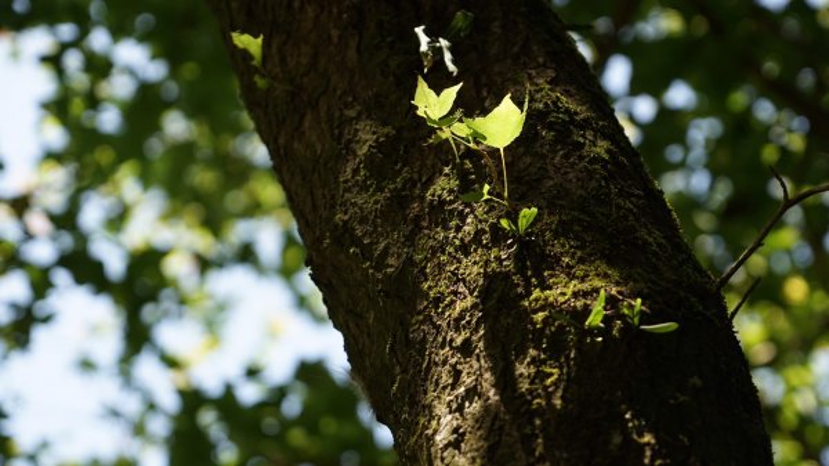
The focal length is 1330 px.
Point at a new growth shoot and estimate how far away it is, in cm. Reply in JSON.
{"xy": [477, 140], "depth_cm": 100.1}
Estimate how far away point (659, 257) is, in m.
0.955
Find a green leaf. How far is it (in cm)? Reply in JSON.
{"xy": [500, 123], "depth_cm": 92.7}
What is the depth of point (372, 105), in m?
1.111
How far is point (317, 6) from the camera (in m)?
1.218
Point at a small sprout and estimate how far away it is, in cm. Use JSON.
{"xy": [254, 56], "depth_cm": 123.2}
